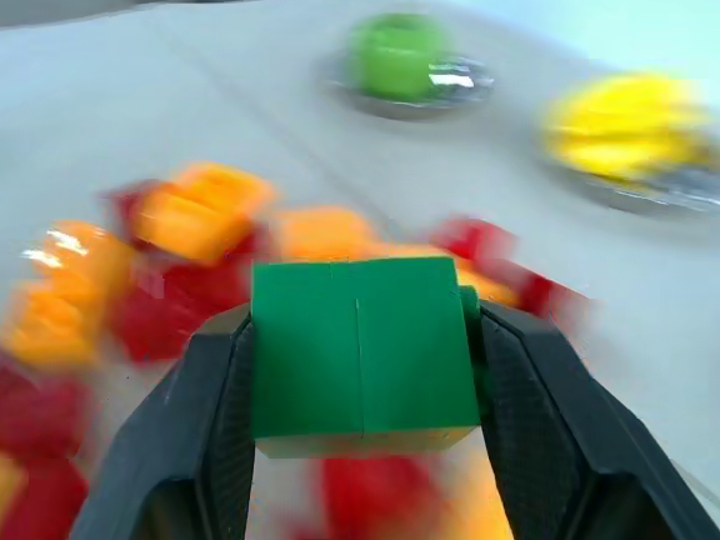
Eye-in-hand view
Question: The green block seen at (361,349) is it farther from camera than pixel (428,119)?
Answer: No.

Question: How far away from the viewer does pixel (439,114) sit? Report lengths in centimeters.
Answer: 44.2 cm.

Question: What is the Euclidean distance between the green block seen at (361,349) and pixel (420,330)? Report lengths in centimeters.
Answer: 1.1 cm.

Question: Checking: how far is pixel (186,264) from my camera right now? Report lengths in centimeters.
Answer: 22.9 cm.

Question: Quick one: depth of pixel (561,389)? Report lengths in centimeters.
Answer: 6.6 cm.

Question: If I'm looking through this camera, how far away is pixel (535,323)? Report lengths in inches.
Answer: 3.3 in.

